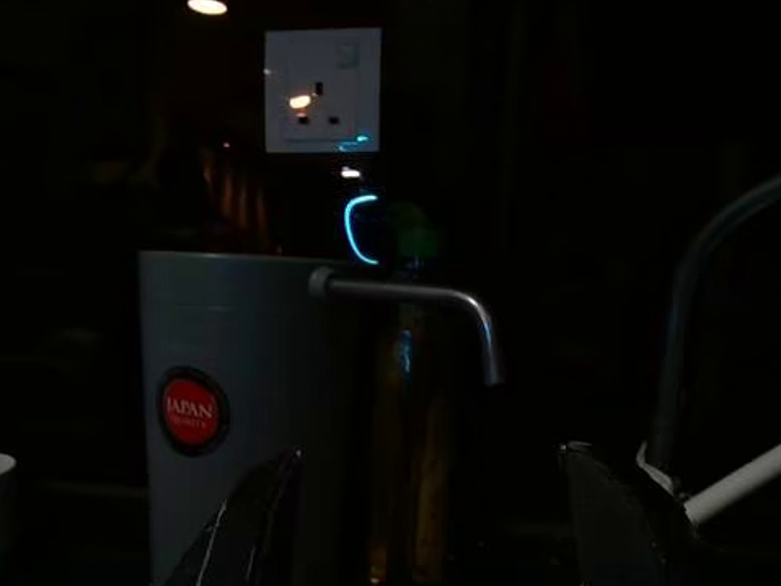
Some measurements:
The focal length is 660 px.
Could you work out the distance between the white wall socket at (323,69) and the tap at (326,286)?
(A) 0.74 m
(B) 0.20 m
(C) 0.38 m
(B) 0.20 m
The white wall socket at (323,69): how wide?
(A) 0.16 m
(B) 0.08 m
(B) 0.08 m
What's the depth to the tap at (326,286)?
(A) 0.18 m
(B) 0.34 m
(B) 0.34 m
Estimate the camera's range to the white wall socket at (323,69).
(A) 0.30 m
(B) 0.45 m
(B) 0.45 m
